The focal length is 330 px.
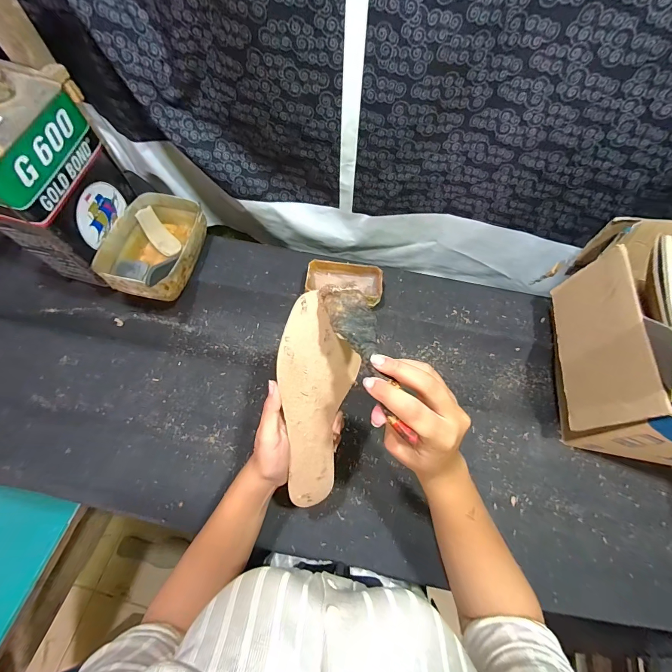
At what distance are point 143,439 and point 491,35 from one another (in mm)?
731

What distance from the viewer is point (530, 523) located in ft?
1.438

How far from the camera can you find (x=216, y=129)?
2.063 feet

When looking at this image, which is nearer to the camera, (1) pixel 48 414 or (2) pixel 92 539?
(1) pixel 48 414

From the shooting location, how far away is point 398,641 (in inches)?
9.16

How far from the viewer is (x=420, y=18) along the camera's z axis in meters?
0.420

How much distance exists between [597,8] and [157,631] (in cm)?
83.7

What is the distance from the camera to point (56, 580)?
0.890m

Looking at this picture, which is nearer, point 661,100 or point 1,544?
point 661,100

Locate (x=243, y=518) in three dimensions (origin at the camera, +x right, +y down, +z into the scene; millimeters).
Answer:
(-95, 189, 345)

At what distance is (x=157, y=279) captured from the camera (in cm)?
48.9

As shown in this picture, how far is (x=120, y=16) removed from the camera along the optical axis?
0.490 m

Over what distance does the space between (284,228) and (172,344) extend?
0.383 m

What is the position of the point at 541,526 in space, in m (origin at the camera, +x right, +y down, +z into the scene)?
(0.273, 0.253, 0.437)

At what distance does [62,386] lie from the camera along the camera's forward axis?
0.503 meters

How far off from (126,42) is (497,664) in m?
0.894

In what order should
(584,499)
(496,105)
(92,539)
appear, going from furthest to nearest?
1. (92,539)
2. (496,105)
3. (584,499)

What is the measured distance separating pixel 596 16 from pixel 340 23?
1.061 ft

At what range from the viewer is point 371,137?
0.564 metres

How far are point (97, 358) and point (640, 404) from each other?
0.721m

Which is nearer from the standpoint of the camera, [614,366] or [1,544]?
[614,366]

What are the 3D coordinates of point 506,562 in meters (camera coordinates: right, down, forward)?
(0.163, 0.216, 0.315)

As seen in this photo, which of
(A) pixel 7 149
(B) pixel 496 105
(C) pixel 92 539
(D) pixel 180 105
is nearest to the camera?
(A) pixel 7 149
